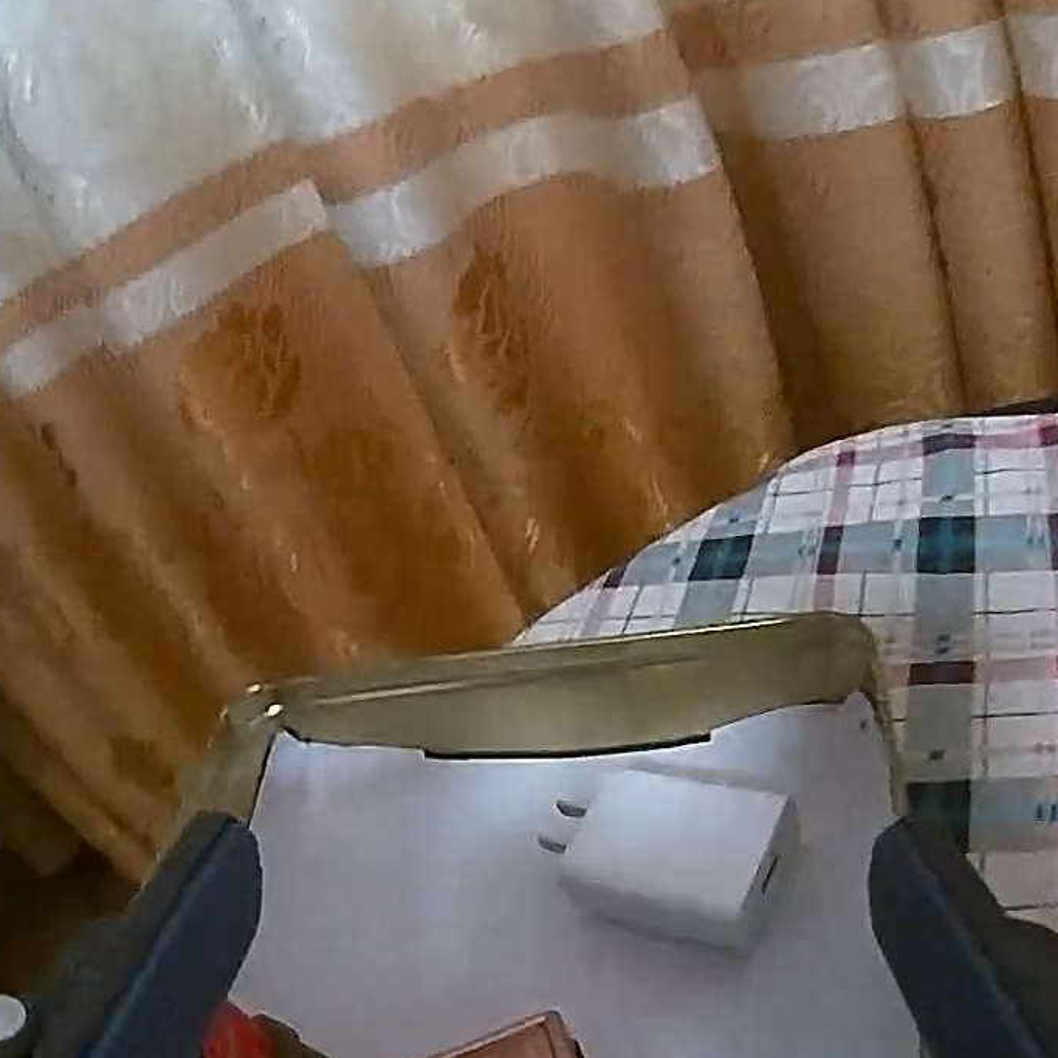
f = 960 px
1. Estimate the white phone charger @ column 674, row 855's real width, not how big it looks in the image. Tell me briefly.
4.0 centimetres, roughly.
